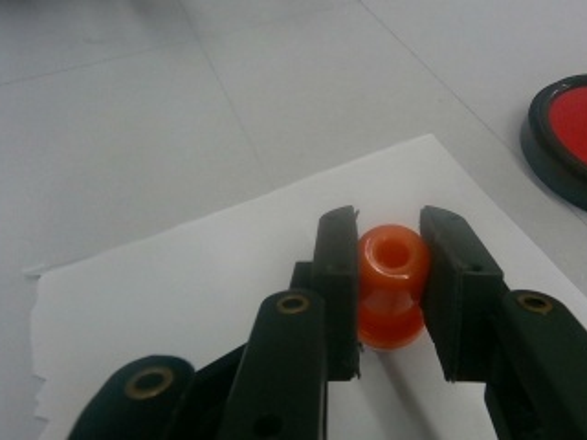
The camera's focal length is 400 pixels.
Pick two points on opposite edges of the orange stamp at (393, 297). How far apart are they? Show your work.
Physical span: about 3.1 cm
Endpoints: (393, 224), (393, 349)
Apparent span = 349 - 224 = 125 px
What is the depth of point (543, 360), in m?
0.054
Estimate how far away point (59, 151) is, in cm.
15.4
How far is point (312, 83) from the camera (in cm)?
18.2
